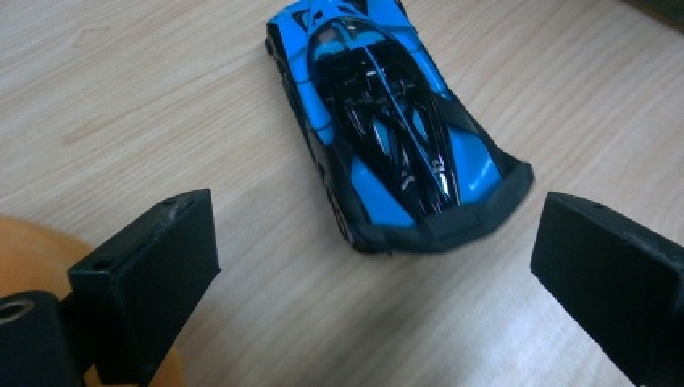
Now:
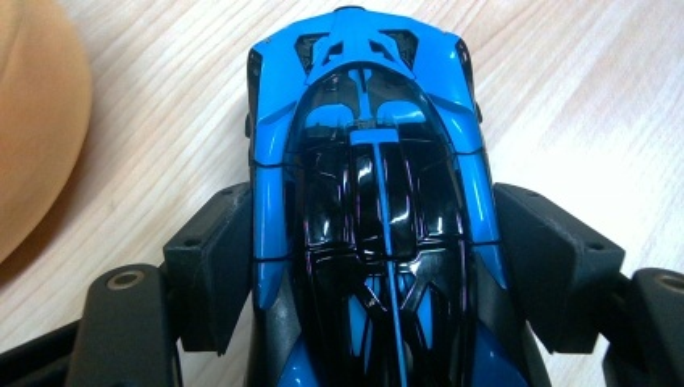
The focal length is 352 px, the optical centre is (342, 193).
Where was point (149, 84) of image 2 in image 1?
[235, 366]
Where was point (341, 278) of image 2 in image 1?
moved
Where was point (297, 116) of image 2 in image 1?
moved
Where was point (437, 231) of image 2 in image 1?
moved
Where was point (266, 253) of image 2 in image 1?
moved
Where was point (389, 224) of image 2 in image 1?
moved
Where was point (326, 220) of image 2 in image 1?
moved
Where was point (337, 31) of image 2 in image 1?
moved
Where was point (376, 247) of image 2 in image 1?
moved
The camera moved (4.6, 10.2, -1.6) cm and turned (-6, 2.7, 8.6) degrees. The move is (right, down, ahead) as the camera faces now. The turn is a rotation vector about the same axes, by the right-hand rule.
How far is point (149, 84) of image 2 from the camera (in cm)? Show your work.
In image 1: (235, 366)
Lens distortion: small
Corrected for the turn = (235, 366) rotated by (6, -2.7, -8.6) degrees = (246, 339)
Disparity in y = 339 - 84 = 255 px
Pixels from centre = 339 - 193 = 146 px
Depth = (focal length * move down - pixels from centre * move ahead) / disparity = (352 * 10.2 - 146 * (-1.6)) / 255 = (3590.4 - (-233.6)) / 255 = 3824 / 255 = 15.0 cm
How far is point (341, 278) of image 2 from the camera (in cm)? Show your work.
In image 1: it moved, so can't triangulate
Depth by eye: about 7.2 cm
